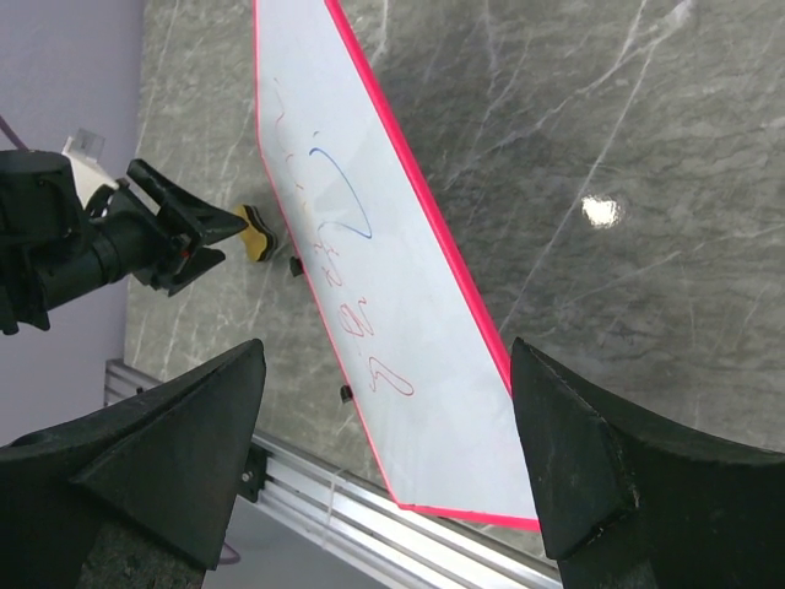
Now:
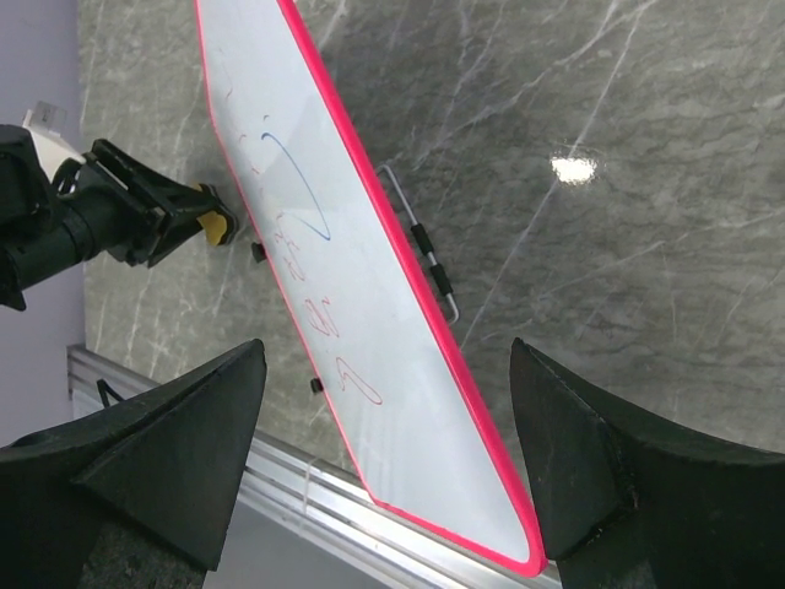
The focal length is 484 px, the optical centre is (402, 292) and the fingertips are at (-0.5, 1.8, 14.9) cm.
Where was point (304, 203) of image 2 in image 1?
[348, 207]
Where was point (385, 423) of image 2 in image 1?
[415, 419]
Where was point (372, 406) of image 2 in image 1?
[402, 399]
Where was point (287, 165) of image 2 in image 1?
[333, 174]
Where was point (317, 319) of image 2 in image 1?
[351, 322]
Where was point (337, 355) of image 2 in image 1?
[371, 354]
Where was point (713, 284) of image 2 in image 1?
[729, 290]
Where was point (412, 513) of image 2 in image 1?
[438, 506]
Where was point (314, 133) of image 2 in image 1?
[364, 138]
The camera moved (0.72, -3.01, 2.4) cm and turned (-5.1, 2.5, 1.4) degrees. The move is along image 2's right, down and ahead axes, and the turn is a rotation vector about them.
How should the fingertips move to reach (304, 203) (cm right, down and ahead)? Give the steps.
Match in image 1: (348, 207)
Lens distortion: small
Without the rotation = (348, 207) rotated by (5.1, -2.5, -1.4) degrees = (323, 163)
Parallax in y = 163 − 203 = -40 px
Pixels from centre = 163 − 292 = -129 px
Depth = (focal length × move down − pixels from centre × move ahead) / parallax = (484 × (-3.01) − (-129) × 2.4) / (-40) = (-1456.84 − (-309.6)) / (-40) = -1147.24 / (-40) = 28.7 cm
Right of the camera = (x − centre x) × depth / focal length = (304 − 402) × 28.7 / 484 = -5.8 cm
Down from the camera = (y − centre y) × depth / focal length = (203 − 292) × 28.7 / 484 = -5.3 cm
From the fingertips = (right, down, depth) − fingertips = (-5.8, -5.3, 28.7) − (-0.5, 1.8, 14.9) = (-5.3, -7.1, 13.8) cm
Between the fingers? no
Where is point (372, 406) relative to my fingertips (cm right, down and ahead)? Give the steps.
Match in image 1: (402, 399)
Lens distortion: small
Without the rotation = (402, 399) rotated by (5.1, -2.5, -1.4) degrees = (383, 355)
Parallax in y = 355 − 406 = -51 px
Pixels from centre = 355 − 292 = 63 px
Depth = (focal length × move down − pixels from centre × move ahead) / parallax = (484 × (-3.01) − 63 × 2.4) / (-51) = (-1456.84 − 151.2) / (-51) = -1608.04 / (-51) = 31.5 cm
Right of the camera = (x − centre x) × depth / focal length = (372 − 402) × 31.5 / 484 = -2.0 cm
Down from the camera = (y − centre y) × depth / focal length = (406 − 292) × 31.5 / 484 = 7.4 cm
From the fingertips = (right, down, depth) − fingertips = (-2.0, 7.4, 31.5) − (-0.5, 1.8, 14.9) = (-1.5, 5.6, 16.6) cm
Between the fingers? no
